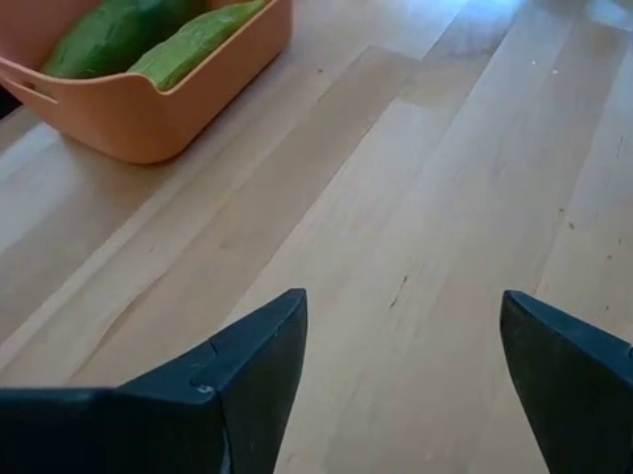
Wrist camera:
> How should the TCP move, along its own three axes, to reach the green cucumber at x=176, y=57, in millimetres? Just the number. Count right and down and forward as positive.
-131, -74, 201
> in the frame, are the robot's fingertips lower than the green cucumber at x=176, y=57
yes
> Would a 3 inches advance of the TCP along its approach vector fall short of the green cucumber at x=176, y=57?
yes
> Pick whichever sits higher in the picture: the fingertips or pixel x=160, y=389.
the fingertips
